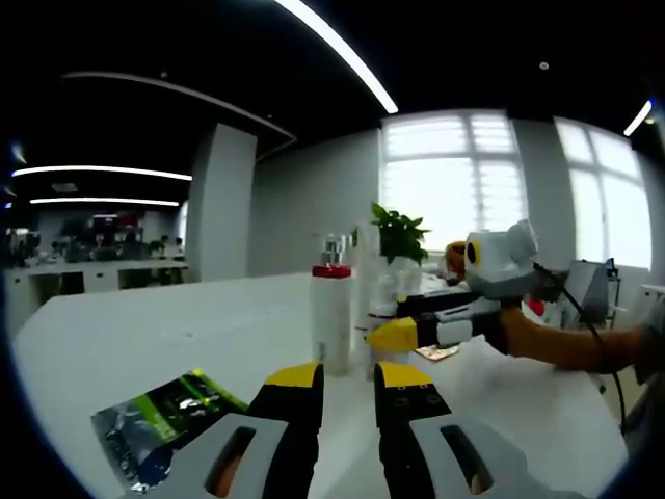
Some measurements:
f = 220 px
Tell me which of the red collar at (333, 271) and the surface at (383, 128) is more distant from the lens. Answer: the surface at (383, 128)
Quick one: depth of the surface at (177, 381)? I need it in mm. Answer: 163 millimeters
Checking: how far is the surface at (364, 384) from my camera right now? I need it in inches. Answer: 9 inches
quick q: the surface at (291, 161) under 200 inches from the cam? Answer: yes
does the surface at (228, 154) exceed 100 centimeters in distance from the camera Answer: yes
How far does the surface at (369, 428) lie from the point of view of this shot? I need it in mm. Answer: 147 millimeters
